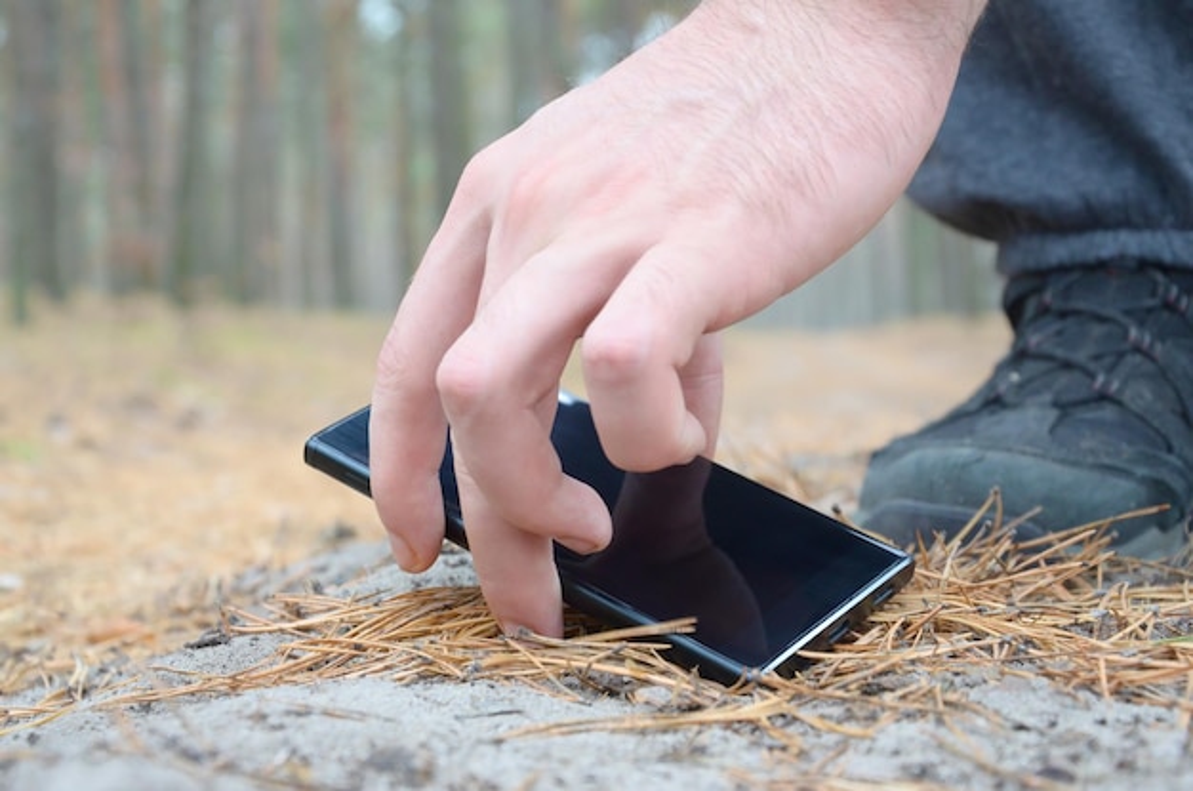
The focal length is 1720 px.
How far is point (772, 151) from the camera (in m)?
0.351
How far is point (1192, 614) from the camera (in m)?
0.390
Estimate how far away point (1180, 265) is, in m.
0.509
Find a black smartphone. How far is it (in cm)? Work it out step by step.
Position in the image: (688, 553)
Opposite edges: (311, 439), (877, 605)
Size in the image = √((877 − 311)² + (605 − 439)²) = 590 px
Real size ≈ 13.5 cm
Distance = focal length × real size ÷ size in the image = 1720 × 13.5 ÷ 590 = 39.4 cm
